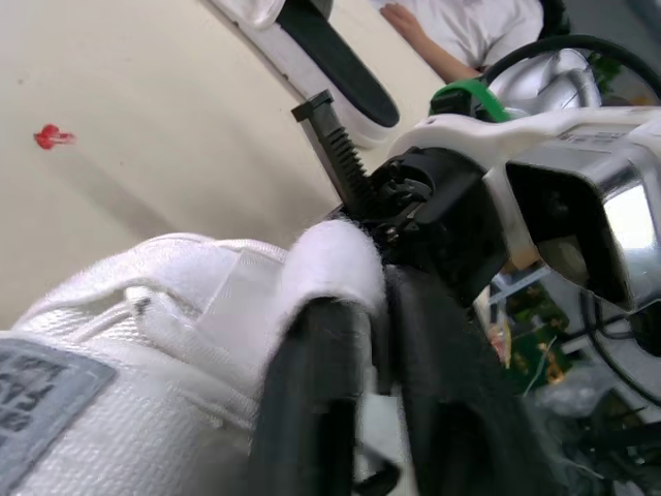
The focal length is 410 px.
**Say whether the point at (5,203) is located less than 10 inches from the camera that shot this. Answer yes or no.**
yes

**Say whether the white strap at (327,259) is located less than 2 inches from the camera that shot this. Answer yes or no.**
no

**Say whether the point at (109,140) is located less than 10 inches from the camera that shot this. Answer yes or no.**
yes

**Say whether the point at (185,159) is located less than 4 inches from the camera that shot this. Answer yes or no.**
no

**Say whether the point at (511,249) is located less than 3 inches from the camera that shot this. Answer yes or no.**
no

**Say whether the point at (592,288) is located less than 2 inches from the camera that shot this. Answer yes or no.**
no

